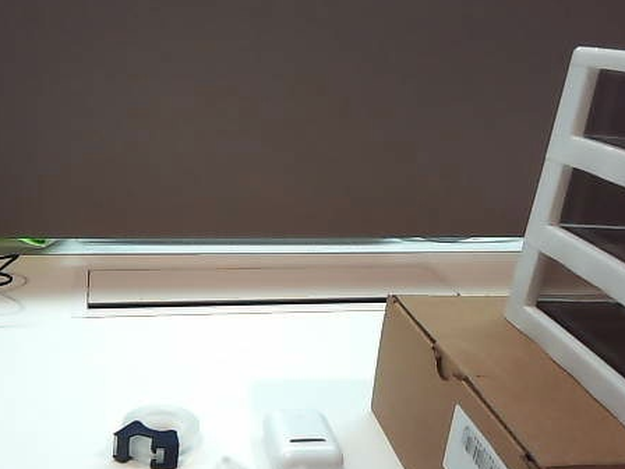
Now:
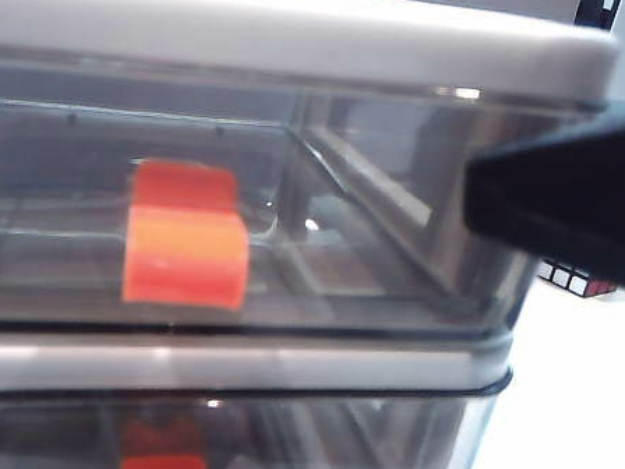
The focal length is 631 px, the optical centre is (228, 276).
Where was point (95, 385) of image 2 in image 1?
out of view
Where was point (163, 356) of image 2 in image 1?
out of view
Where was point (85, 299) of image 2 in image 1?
out of view
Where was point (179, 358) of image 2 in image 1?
out of view
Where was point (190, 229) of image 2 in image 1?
out of view
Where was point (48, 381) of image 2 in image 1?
out of view
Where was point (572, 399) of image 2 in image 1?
out of view
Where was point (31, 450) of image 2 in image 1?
out of view
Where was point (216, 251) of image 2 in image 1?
out of view
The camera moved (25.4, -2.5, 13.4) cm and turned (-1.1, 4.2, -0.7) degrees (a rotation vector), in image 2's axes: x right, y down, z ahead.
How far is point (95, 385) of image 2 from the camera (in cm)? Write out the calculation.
In image 1: out of view, so can't triangulate
Estimated depth ≈ 10.8 cm
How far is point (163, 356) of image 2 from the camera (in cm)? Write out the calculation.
In image 1: out of view, so can't triangulate
Estimated depth ≈ 10.7 cm
